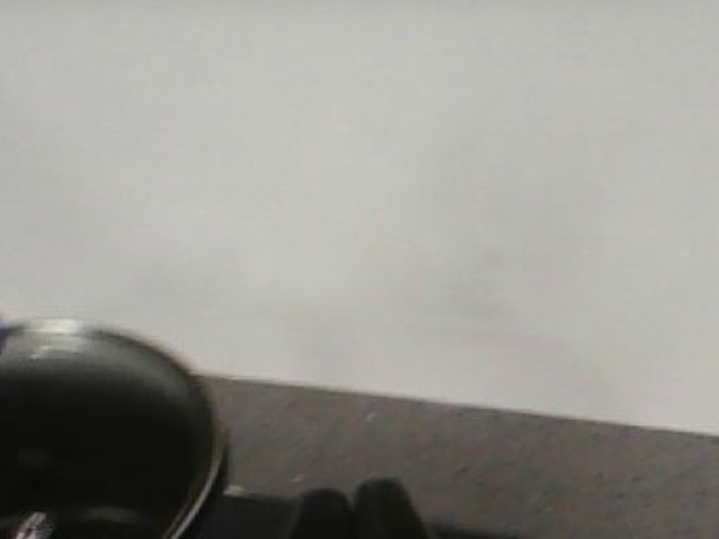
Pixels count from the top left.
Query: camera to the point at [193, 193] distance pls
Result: 56.4 centimeters
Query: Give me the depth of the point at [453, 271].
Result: 54.8 centimeters
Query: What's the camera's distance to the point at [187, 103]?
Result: 53.9 centimeters
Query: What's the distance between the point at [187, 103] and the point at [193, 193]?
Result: 5.2 centimeters
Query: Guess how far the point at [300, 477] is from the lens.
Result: 52.9 centimeters
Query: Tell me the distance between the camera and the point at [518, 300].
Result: 54.7 centimeters
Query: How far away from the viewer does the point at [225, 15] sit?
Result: 51.3 centimeters
